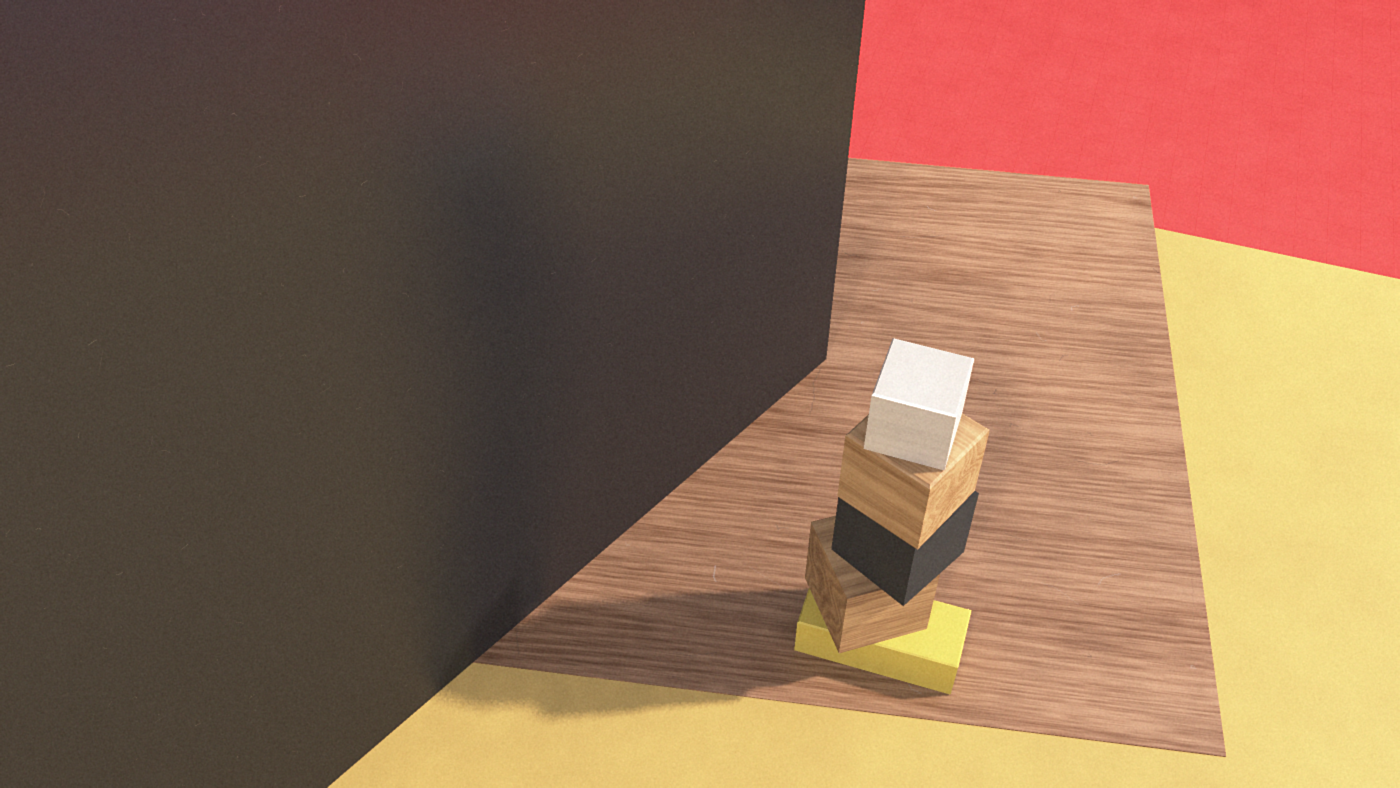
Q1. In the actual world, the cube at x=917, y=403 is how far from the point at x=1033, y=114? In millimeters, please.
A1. 1747

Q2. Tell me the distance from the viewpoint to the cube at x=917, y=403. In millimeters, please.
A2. 399

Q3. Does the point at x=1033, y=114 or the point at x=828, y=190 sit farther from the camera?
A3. point at x=1033, y=114

